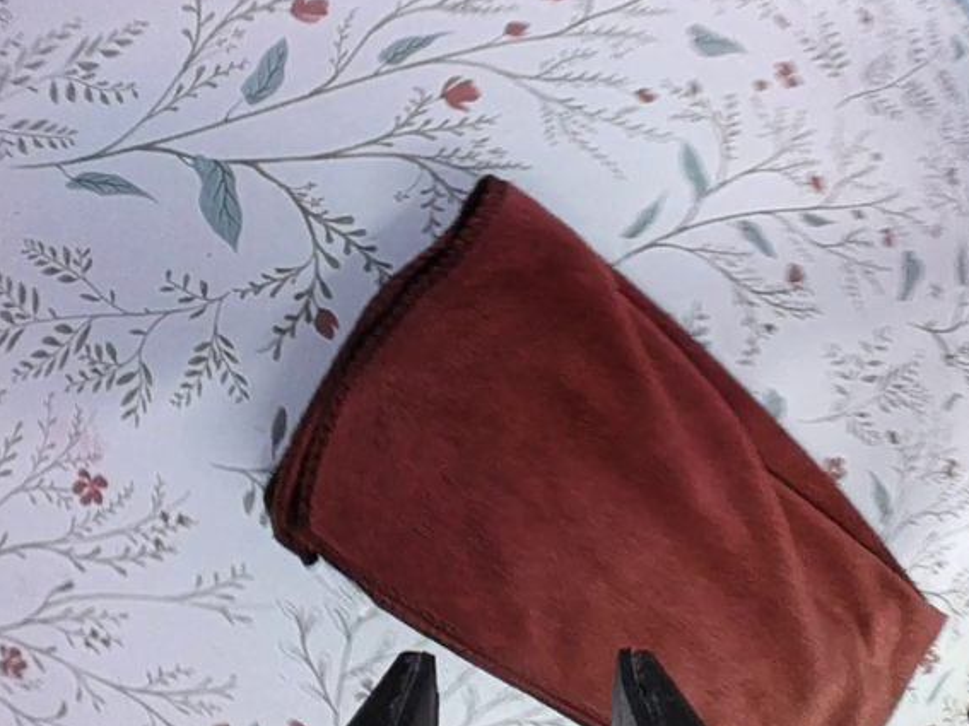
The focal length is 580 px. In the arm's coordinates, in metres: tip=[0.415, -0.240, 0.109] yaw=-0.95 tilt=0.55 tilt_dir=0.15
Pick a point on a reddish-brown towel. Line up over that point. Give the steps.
Reddish-brown towel: pixel (527, 465)
Going straight down, the gripper lands at: (446, 544)
Gap right in the picture ≈ 0.028 m
Gap up in the picture ≈ 0.028 m
Picture right, in the arm's axes = (cos(yaw), sin(yaw)) = (cos(-0.95), sin(-0.95)) = (0.582, -0.813)
Picture up, in the arm's axes = (-sin(yaw), cos(yaw)) = (0.813, 0.582)
Move = gap right * picture right + gap up * picture up = 0.028 * (0.582, -0.813) + 0.028 * (0.813, 0.582) = (0.039, -0.006) m
Target = tip + move = (0.415, -0.240) + (0.039, -0.006) = (0.454, -0.246) m
Length of the move = sqrt(0.039^2 + (-0.006)^2) = 0.039 m
Lined up before the move (within 0.02 m)? 0.039 >= 0.02, so no
